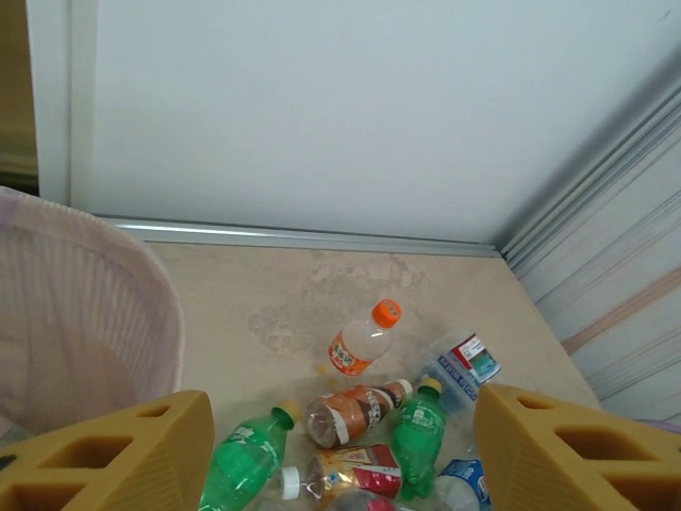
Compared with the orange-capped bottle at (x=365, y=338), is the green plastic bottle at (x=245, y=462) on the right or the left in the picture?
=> left
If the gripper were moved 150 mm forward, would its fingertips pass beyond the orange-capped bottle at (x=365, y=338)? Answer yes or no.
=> no
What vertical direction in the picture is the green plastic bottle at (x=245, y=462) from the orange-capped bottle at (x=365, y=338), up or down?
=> down
